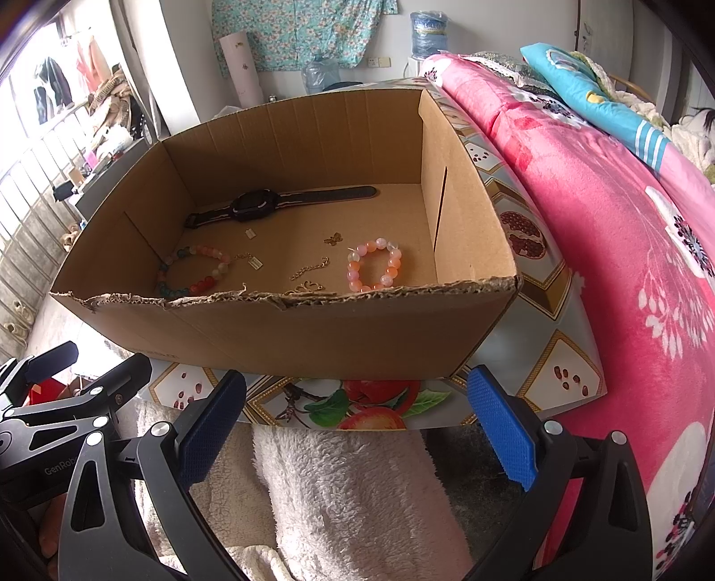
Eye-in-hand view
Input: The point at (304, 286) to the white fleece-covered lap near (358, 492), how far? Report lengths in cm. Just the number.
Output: 16.4
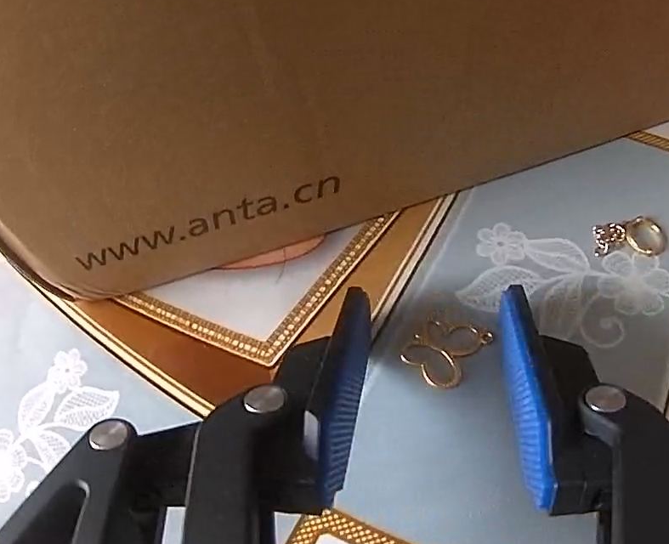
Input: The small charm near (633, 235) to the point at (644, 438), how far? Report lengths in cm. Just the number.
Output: 8.5
